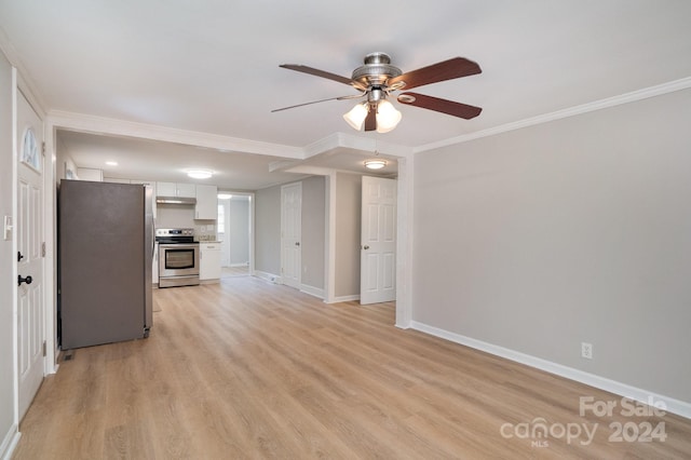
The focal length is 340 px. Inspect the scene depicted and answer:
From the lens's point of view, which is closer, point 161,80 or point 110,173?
point 161,80

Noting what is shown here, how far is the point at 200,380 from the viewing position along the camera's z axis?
2857 mm

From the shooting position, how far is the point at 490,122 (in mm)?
3281

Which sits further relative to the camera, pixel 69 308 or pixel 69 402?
pixel 69 308

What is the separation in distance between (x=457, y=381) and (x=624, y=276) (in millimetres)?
1529

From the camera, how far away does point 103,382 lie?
9.20ft

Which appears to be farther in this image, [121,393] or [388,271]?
[388,271]

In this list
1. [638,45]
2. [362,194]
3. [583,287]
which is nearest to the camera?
[638,45]

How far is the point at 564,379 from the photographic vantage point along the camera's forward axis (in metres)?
2.91

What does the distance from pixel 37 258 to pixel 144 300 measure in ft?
4.53

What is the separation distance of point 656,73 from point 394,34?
1.85 m

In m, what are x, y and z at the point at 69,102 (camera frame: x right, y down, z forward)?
(-2.22, -1.03, 2.78)

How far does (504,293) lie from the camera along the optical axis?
3.42 metres

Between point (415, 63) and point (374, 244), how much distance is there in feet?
12.4

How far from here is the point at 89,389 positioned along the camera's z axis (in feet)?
8.83

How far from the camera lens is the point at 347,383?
2818 mm

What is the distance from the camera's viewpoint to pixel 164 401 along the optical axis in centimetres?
251

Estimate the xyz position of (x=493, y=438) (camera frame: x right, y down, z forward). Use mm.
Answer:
(901, 1268, 2094)

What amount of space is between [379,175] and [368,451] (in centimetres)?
489

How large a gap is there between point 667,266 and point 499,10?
221 centimetres

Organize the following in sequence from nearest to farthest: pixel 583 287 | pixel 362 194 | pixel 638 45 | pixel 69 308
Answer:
pixel 638 45, pixel 583 287, pixel 69 308, pixel 362 194

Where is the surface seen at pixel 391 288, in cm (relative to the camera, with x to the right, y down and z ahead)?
(79, 102, 596)

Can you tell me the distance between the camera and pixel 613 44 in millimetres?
1878
